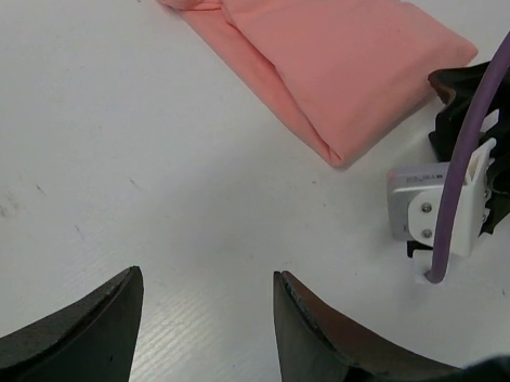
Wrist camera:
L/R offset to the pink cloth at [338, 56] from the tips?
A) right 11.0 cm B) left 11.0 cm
A
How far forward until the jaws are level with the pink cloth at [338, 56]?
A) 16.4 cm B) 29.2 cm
B
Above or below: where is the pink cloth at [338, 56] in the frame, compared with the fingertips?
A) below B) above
B
